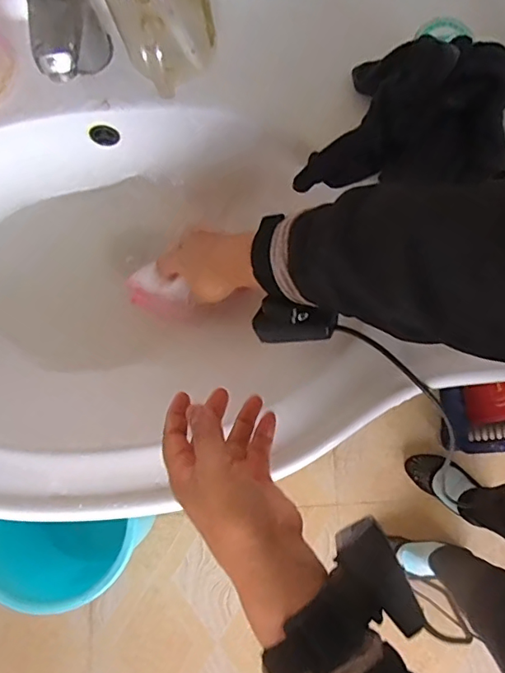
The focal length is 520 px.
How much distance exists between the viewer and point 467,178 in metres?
0.430

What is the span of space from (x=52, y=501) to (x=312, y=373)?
10.14 inches

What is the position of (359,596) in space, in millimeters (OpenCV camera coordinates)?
(64, 156, 290)

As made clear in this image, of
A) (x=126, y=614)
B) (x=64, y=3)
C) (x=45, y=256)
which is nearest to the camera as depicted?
(x=64, y=3)

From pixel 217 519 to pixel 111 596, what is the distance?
1.076 meters

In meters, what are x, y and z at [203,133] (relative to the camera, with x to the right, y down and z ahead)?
(-0.048, -0.199, 0.545)

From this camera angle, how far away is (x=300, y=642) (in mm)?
267

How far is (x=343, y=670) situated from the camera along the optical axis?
0.258 metres

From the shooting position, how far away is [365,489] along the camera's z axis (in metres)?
1.212

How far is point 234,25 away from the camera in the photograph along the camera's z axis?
1.679 feet

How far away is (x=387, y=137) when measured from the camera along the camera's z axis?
1.471 ft

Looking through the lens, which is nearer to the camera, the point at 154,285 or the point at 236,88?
the point at 236,88

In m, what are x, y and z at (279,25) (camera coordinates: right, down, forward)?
(0.027, -0.283, 0.508)

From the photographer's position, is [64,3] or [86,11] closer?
[64,3]

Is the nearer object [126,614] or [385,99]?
[385,99]

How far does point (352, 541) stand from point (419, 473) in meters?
0.969

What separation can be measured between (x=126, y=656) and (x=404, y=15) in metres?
1.328

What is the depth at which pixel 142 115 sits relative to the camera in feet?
1.755

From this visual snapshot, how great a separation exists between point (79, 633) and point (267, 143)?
1.220 meters

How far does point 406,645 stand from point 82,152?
118.5 cm

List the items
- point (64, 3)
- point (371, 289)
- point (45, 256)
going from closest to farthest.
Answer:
1. point (371, 289)
2. point (64, 3)
3. point (45, 256)

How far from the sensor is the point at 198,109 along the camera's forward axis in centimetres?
51.3

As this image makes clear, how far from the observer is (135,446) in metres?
0.457
